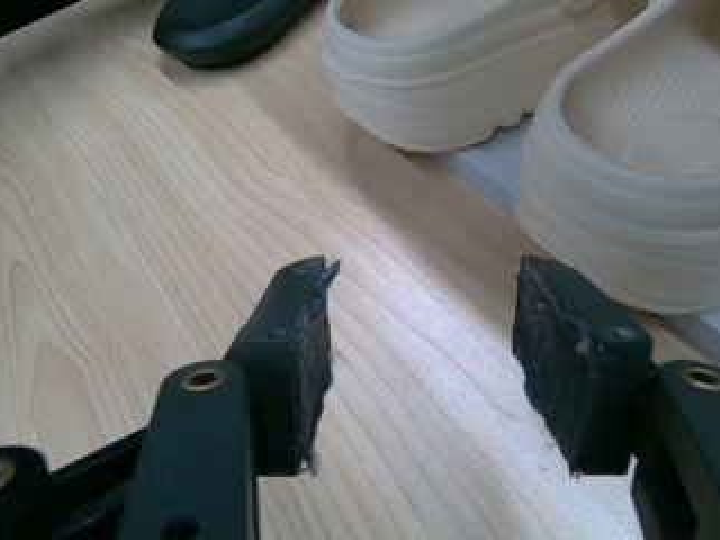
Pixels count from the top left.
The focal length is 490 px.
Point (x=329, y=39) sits twenty centimetres from the camera.
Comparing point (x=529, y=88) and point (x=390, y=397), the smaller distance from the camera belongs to point (x=390, y=397).
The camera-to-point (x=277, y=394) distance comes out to eight centimetres.
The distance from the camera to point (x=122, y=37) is thirty-six centimetres.
